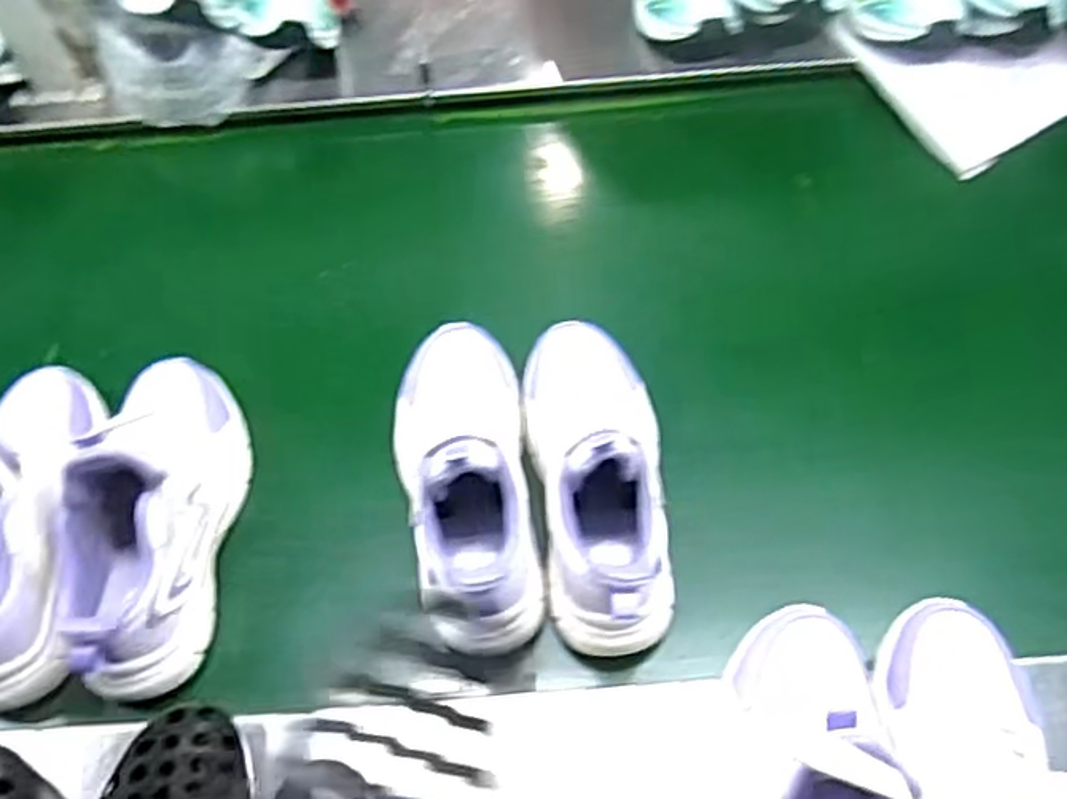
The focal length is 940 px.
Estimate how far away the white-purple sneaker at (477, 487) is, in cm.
64.4
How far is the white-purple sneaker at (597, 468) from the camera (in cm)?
65.0
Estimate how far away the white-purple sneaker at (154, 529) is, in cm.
63.9
